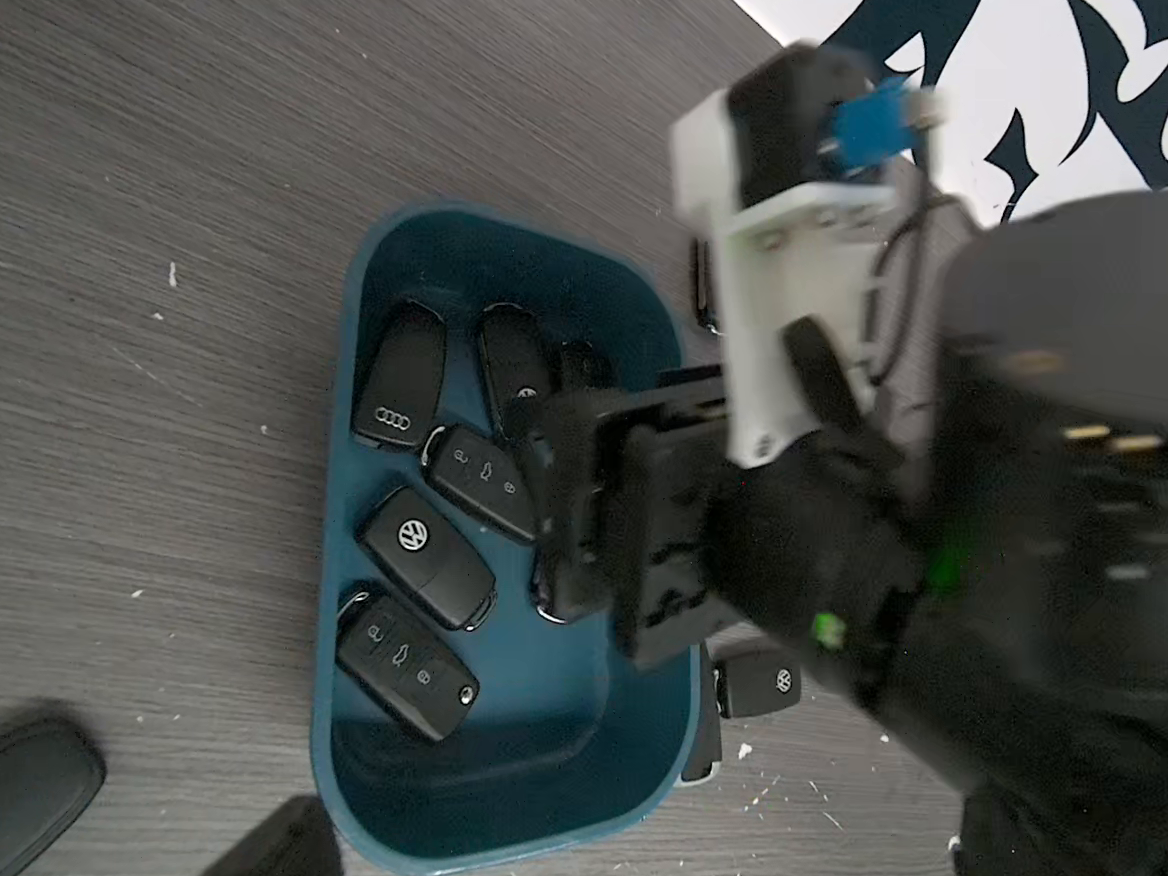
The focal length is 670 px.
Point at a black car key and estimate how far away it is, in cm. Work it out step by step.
Location: (420, 549)
Edges: (376, 510), (488, 611)
Size in the image = √((488 - 376)² + (611 - 510)²) = 151 px
Physical size ≈ 6.6 cm
Distance from the camera = focal length × physical size / size in the image = 670 × 6.6 / 151 = 29.3 cm
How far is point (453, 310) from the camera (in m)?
0.341
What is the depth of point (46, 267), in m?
0.252
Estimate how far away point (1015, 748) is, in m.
0.123
